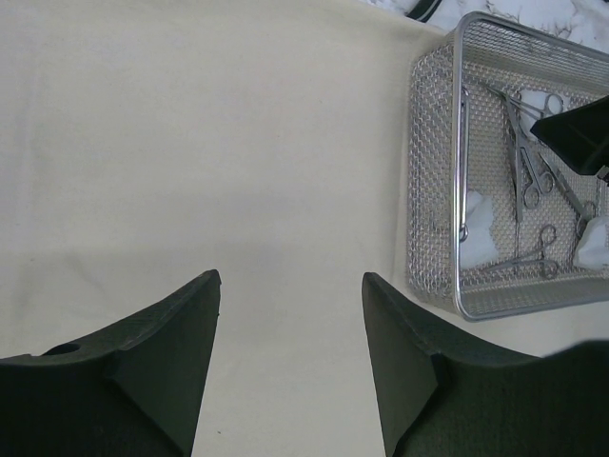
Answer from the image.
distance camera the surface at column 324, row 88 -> 0.310 meters
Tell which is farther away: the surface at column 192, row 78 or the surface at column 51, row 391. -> the surface at column 192, row 78
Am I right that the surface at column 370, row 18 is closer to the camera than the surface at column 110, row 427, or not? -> no
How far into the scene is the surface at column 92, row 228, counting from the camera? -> 0.246 meters
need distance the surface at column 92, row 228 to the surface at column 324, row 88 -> 0.206 meters
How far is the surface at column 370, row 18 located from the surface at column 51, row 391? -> 0.357 meters
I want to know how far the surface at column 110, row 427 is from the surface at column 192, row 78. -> 0.252 meters
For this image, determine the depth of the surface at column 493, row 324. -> 0.412 meters
